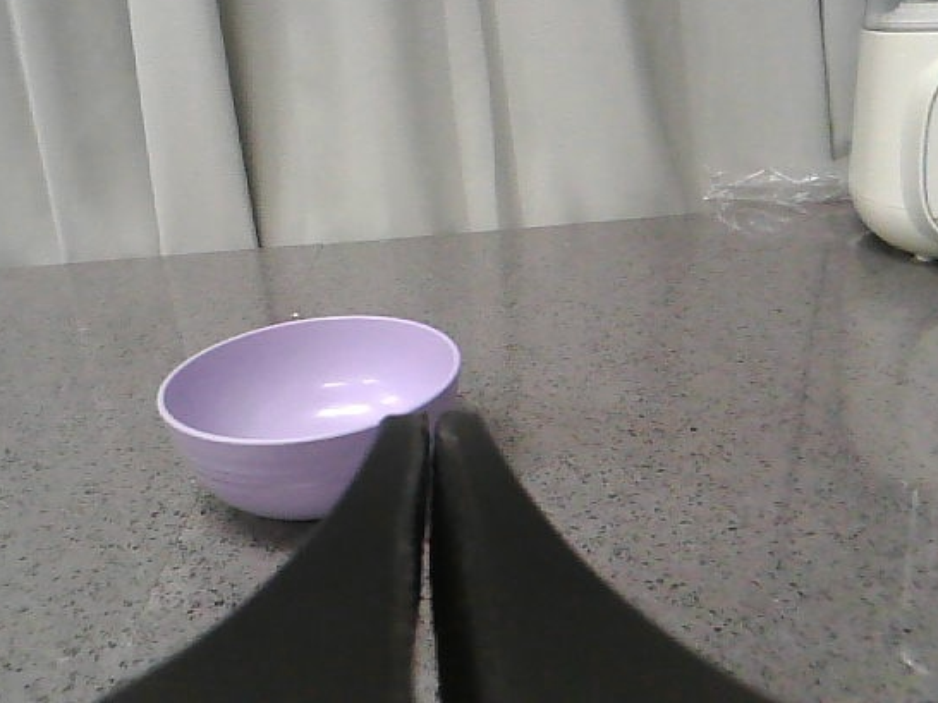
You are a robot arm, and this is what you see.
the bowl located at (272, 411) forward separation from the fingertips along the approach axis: 0.266 meters.
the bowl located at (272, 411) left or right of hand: Left.
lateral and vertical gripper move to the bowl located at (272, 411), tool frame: Left by 0.076 meters, down by 0.146 meters.
